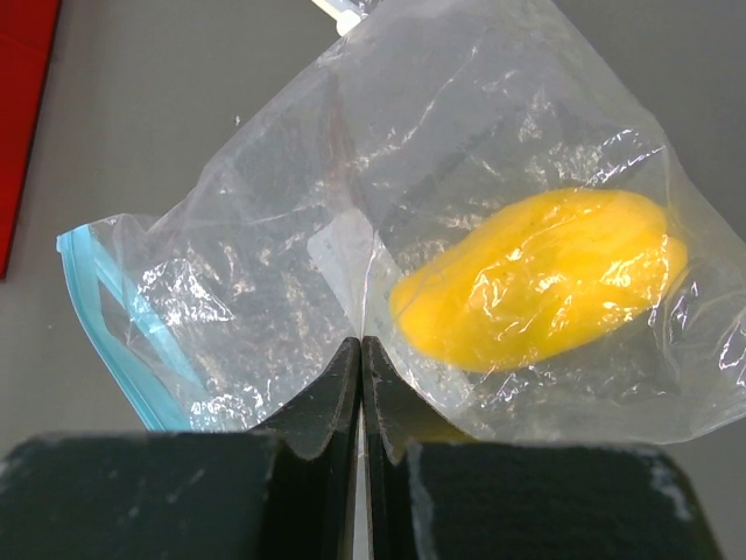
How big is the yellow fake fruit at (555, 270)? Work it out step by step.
True span: about 11.8 cm
Edge pixels: (413, 347), (662, 213)
Apparent span = sqrt((662 - 413)^2 + (347 - 213)^2) = 283 px
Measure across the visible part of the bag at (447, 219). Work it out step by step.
True span: about 32.2 cm
Edge pixels: (166, 215), (724, 223)
Apparent span = sqrt((724 - 166)^2 + (223 - 215)^2) = 558 px
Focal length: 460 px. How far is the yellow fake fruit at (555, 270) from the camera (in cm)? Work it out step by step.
Depth = focal length * true span / apparent span = 460 * 11.8 / 283 = 19.2 cm
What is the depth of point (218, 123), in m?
0.311
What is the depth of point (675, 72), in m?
0.201
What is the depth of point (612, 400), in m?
0.198
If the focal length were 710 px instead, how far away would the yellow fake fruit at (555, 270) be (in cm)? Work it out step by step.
Depth = focal length * true span / apparent span = 710 * 11.8 / 283 = 29.6 cm
